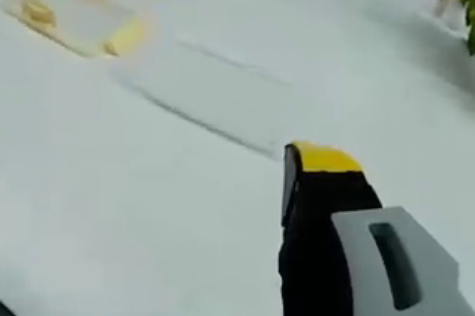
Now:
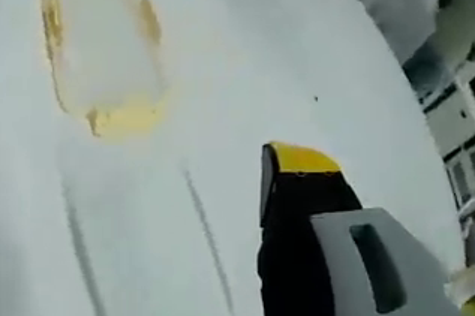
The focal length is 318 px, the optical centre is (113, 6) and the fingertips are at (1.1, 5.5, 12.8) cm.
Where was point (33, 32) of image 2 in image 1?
[24, 34]
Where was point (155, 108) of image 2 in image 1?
[135, 24]
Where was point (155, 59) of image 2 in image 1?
[109, 5]
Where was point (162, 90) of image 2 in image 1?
[131, 15]
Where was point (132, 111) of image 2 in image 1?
[123, 33]
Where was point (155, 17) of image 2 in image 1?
out of view
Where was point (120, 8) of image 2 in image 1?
out of view
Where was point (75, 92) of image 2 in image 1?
[85, 42]
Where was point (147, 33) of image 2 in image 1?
out of view
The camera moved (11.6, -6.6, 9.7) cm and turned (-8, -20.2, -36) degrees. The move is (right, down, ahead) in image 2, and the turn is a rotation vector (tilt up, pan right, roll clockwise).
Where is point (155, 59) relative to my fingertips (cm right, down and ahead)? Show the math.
Same point in image 1: (109, 5)
Lens distortion: small
Without the rotation = (109, 5) rotated by (8, 20.2, 36) degrees = (234, -5)
Disparity in x = 234 - 155 = 79 px
Pixels from centre = 234 - 113 = 121 px
Depth = (focal length * move right - pixels from centre * move ahead) / disparity = (318 * 11.6 - 121 * 9.7) / 79 = (3688.8 - 1173.7) / 79 = 2515.1 / 79 = 31.8 cm
Right of the camera = (x - centre x) * depth / focal length = (155 - 113) * 31.8 / 318 = 4.2 cm
Down from the camera = (y - centre y) * depth / focal length = (59 - 6) * 31.8 / 318 = 5.3 cm
Offset = (right, down, depth) - fingertips = (4.2, 5.3, 31.8) - (1.1, 5.5, 12.8) = (3.1, -0.2, 19.0) cm
Between the fingers? no
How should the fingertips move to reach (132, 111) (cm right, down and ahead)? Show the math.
Same point in image 1: (123, 33)
Lens distortion: small
Without the rotation = (123, 33) rotated by (8, 20.2, 36) degrees = (228, 28)
Disparity in x = 228 - 132 = 96 px
Pixels from centre = 228 - 113 = 115 px
Depth = (focal length * move right - pixels from centre * move ahead) / disparity = (318 * 11.6 - 115 * 9.7) / 96 = (3688.8 - 1115.5) / 96 = 2573.3 / 96 = 26.8 cm
Right of the camera: about 1.7 cm
Down from the camera: about 9.2 cm
Offset = (right, down, depth) - fingertips = (1.7, 9.2, 26.8) - (1.1, 5.5, 12.8) = (0.6, 3.7, 14.0) cm
Between the fingers? no
